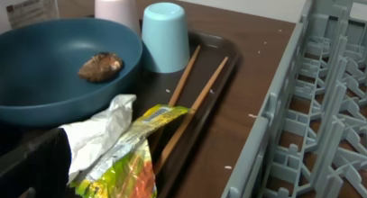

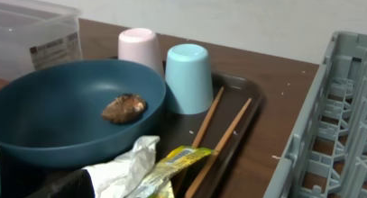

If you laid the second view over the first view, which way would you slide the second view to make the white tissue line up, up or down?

Up.

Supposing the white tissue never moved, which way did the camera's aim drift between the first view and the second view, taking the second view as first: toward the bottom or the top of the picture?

The bottom.

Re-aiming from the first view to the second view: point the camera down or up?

Up.

